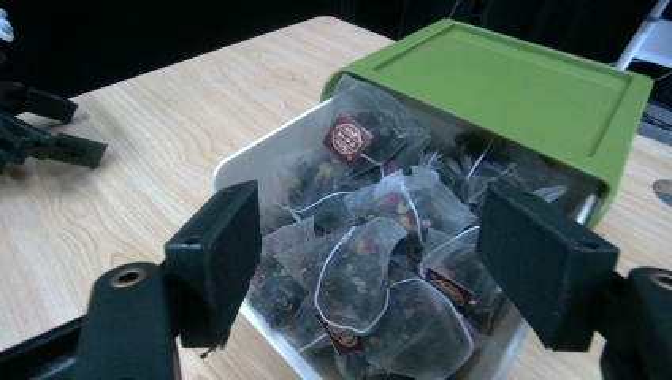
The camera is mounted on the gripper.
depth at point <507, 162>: 17 cm
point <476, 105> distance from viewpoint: 18 cm
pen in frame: no
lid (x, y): <514, 87>
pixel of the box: <262, 154>
